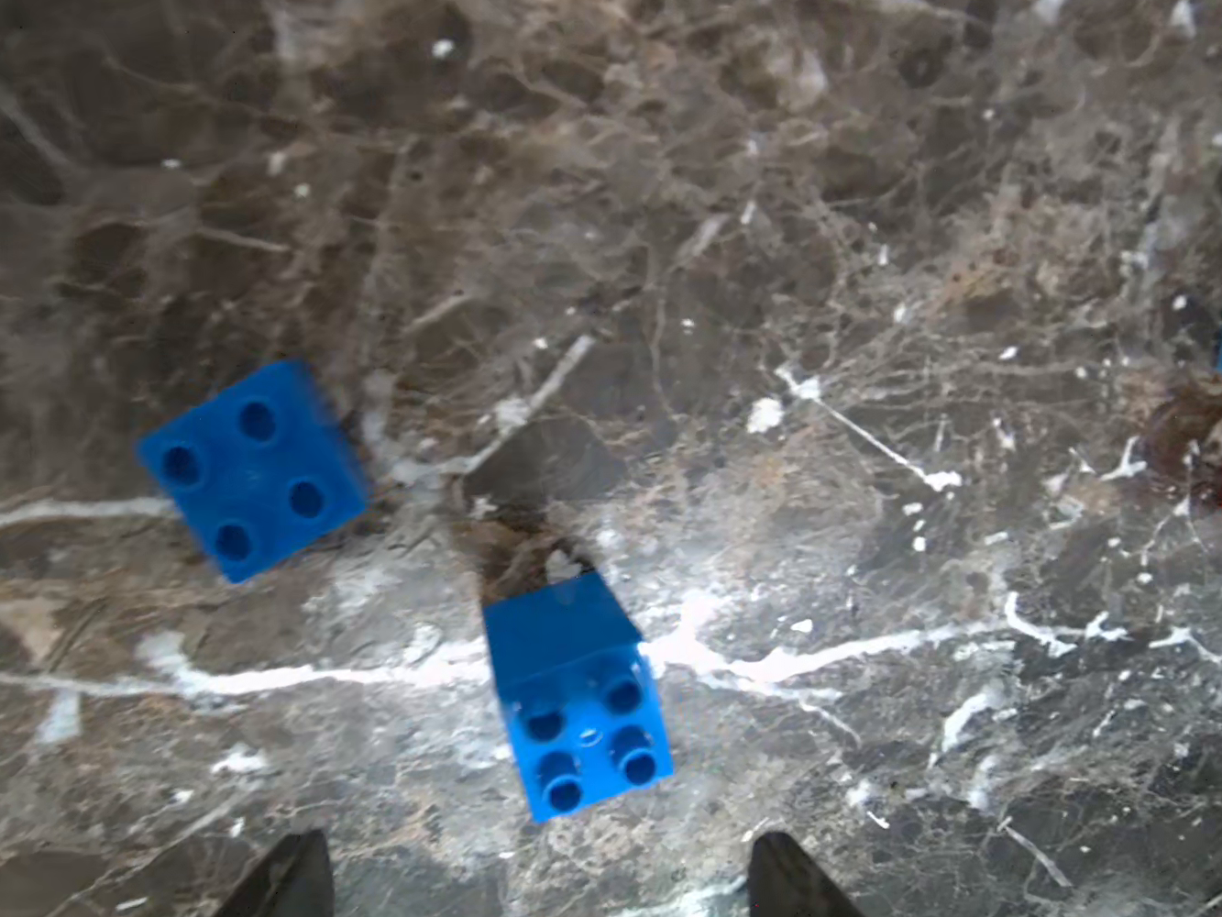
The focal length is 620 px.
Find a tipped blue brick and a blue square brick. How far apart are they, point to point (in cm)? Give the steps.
Tipped blue brick: at (576, 701), depth: about 12.3 cm
Blue square brick: at (254, 470), depth: about 12.1 cm
Difference across the image: about 7.6 cm
Depth difference = 12.3 - 12.1 = 0.2 cm
Total distance = sqrt(difference across the image^2 + depth difference^2) = sqrt(7.6^2 + 0.2^2) = 7.6 cm
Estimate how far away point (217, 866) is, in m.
0.163
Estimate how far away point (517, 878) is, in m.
0.179
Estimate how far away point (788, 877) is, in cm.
8.2
